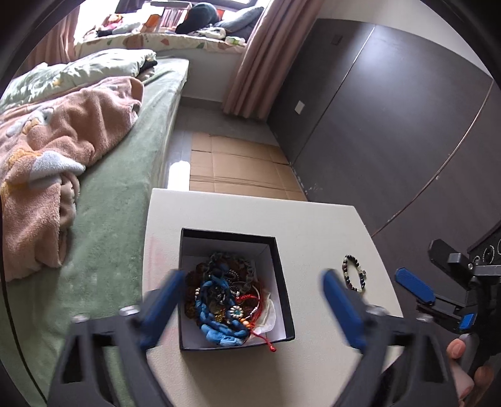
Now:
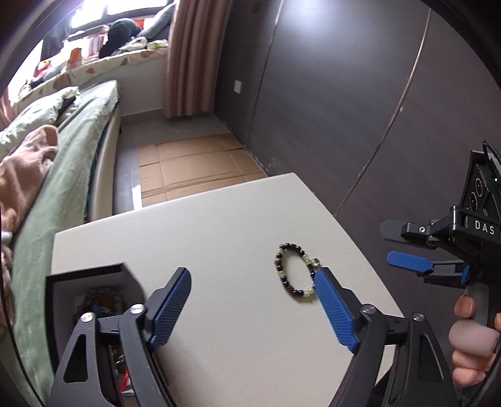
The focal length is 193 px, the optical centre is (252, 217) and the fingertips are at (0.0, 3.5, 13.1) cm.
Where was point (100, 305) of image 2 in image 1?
[227, 268]
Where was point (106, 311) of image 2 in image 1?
[233, 273]
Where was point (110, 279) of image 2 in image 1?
[237, 247]
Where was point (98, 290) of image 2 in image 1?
[224, 254]
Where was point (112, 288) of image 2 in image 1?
[237, 255]
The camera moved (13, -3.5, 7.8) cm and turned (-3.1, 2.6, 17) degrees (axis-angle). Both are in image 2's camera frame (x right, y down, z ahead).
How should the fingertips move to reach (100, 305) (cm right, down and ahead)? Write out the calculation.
Match in image 1: (227, 268)
Lens distortion: too large to triangulate
Depth ≈ 13.1 cm
Right of the camera ≈ -15.0 cm
Down from the camera ≈ 8.7 cm
From the fingertips = (right, down, depth) - fingertips = (-15.0, 8.7, 13.1) - (0.0, 3.5, 13.1) = (-15.0, 5.2, 0.0) cm
Between the fingers? no
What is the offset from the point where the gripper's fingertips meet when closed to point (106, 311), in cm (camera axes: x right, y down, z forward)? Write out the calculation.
Match in image 1: (233, 273)
Lens distortion: too large to triangulate
Depth ≈ 13.1 cm
Right of the camera ≈ -14.1 cm
Down from the camera ≈ 9.0 cm
From the fingertips = (right, down, depth) - fingertips = (-14.1, 9.0, 13.1) - (0.0, 3.5, 13.1) = (-14.1, 5.5, 0.0) cm
Between the fingers? no
